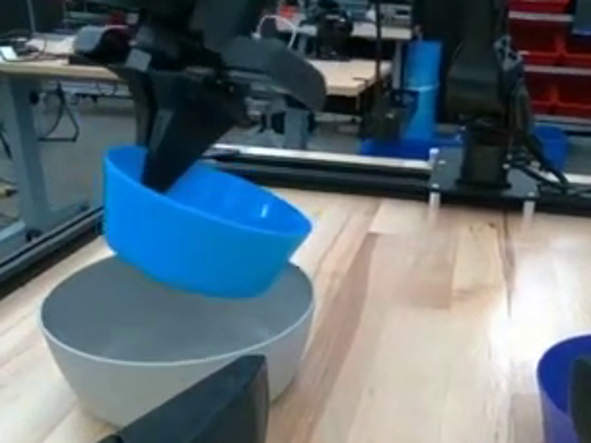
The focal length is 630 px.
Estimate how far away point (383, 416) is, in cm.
37.3
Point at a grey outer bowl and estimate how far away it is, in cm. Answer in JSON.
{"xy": [142, 335], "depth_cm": 42.3}
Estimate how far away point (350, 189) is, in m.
0.77
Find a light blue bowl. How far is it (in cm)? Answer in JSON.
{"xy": [212, 236], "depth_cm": 30.8}
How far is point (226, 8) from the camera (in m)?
0.36
